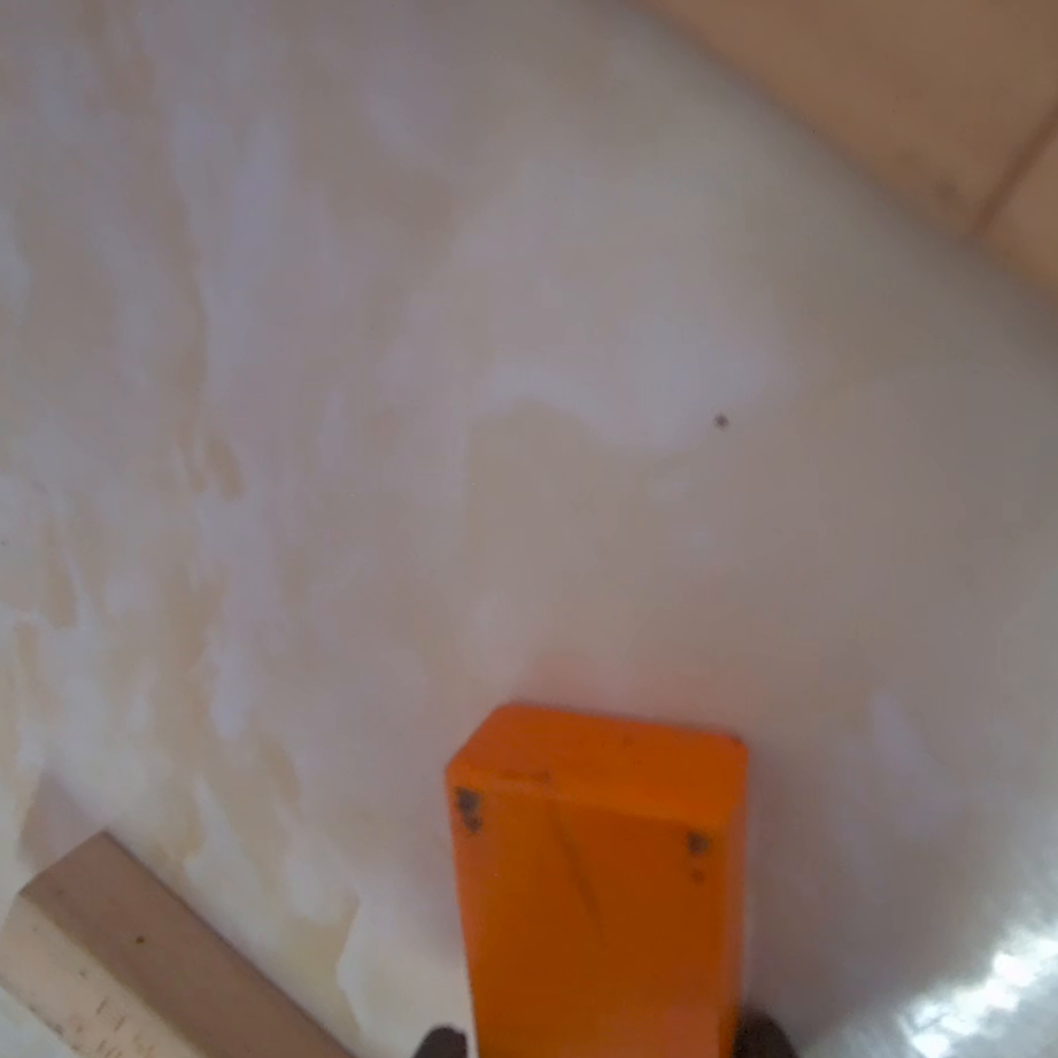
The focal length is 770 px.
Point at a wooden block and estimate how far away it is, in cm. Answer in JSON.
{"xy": [594, 809], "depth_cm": 7.2}
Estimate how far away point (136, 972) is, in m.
0.114
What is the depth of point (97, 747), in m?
0.117
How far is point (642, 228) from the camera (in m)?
0.067
